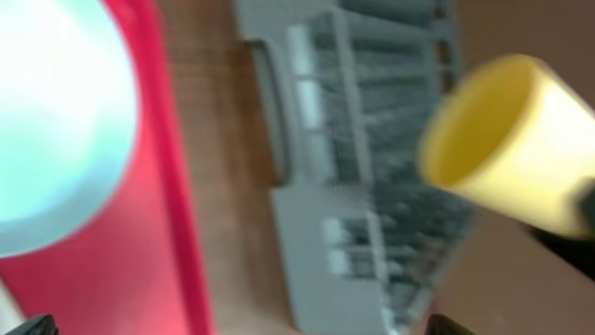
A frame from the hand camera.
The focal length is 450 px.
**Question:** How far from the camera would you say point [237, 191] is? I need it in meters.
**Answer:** Approx. 0.414 m

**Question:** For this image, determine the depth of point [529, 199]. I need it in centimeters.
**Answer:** Approx. 23.0 cm

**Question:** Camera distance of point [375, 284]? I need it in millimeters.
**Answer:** Approx. 432 mm

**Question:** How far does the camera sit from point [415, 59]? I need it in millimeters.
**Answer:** Approx. 729 mm

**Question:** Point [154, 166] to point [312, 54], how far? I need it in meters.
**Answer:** Approx. 0.189 m

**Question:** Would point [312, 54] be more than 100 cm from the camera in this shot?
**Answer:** No

